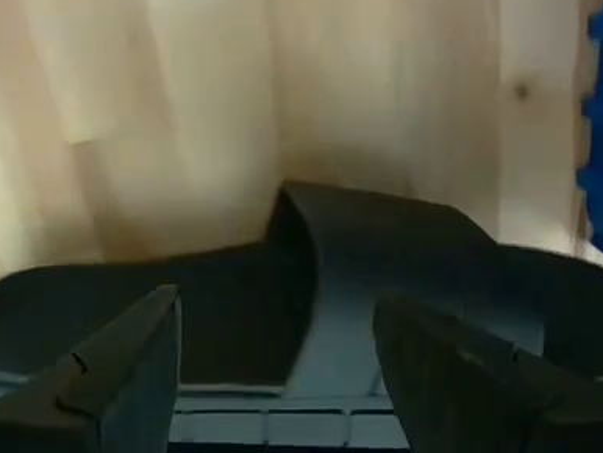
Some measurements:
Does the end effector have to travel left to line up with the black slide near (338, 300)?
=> no
